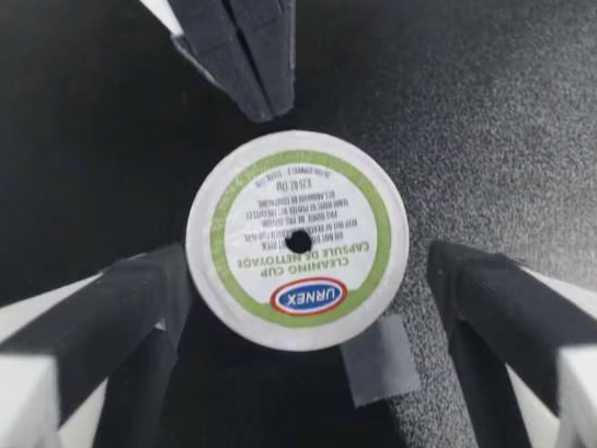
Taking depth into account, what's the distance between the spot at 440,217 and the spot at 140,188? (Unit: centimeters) 8.4 cm
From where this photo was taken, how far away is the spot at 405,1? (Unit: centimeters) 20.6 cm
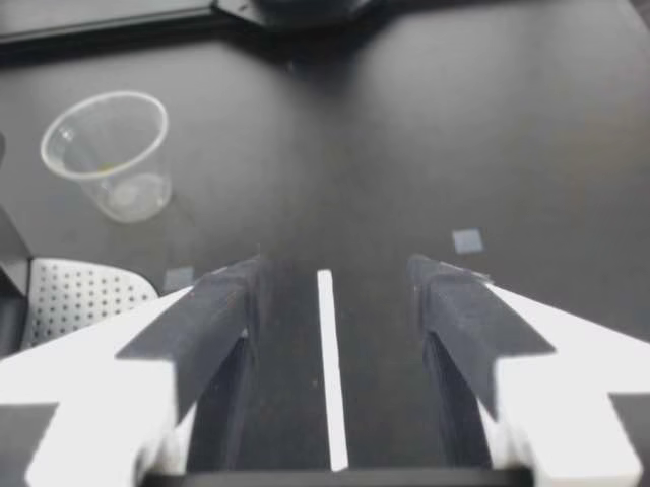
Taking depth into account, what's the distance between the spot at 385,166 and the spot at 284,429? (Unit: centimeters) 22.6 cm
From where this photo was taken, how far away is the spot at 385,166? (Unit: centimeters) 51.7 cm
